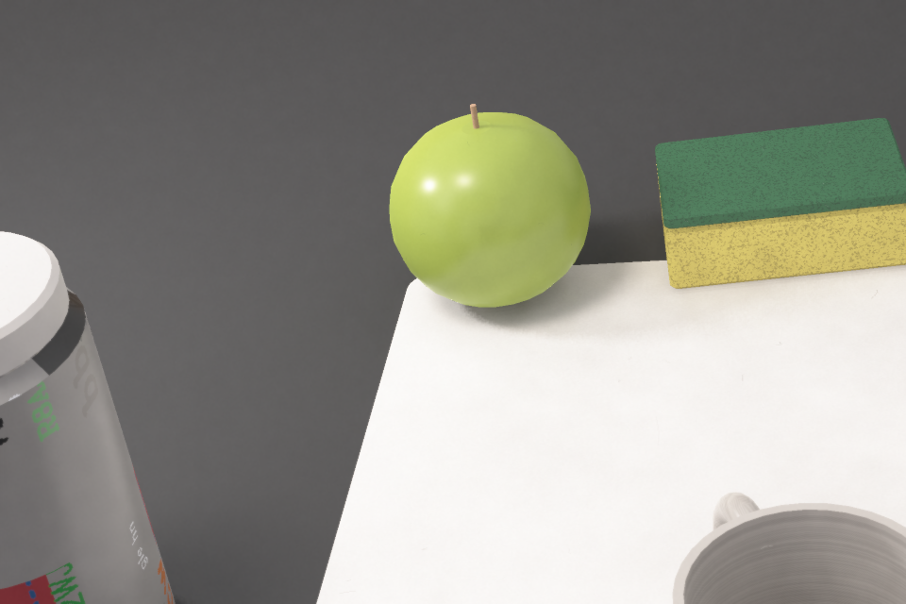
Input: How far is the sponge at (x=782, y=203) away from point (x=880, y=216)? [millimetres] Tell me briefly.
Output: Just about 40mm.
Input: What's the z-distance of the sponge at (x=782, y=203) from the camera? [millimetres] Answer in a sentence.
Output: The camera is 738mm from the sponge at (x=782, y=203).
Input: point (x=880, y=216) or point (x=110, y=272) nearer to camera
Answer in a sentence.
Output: Point (x=880, y=216) is closest.
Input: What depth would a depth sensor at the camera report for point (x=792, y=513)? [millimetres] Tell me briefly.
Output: Looks like 514mm.
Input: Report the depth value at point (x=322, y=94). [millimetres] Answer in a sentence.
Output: Its depth is about 977mm.
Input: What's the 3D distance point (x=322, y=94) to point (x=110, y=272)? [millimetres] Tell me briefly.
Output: About 183mm apart.
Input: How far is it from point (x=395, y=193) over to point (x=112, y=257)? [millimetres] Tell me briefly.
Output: About 179mm apart.
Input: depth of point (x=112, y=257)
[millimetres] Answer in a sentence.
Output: I'd say 862mm.
